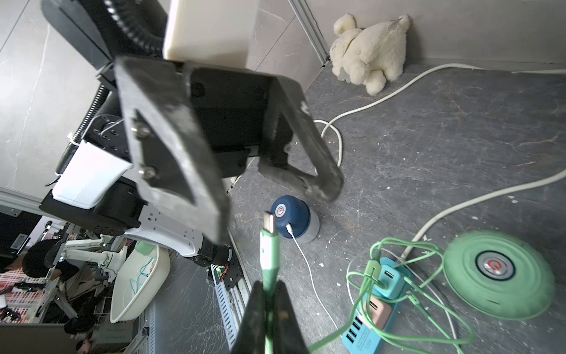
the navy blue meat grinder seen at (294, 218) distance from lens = 43.2 centimetres
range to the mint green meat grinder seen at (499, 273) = 21.0 centimetres
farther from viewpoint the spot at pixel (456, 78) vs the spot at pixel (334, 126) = the spot at pixel (334, 126)
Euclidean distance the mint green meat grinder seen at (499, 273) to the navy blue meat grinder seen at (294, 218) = 29.6 centimetres
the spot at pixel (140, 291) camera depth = 76.9 centimetres
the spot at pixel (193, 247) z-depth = 53.7 centimetres
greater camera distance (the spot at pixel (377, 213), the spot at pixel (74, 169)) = the spot at pixel (377, 213)
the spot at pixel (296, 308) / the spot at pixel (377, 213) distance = 26.8 centimetres
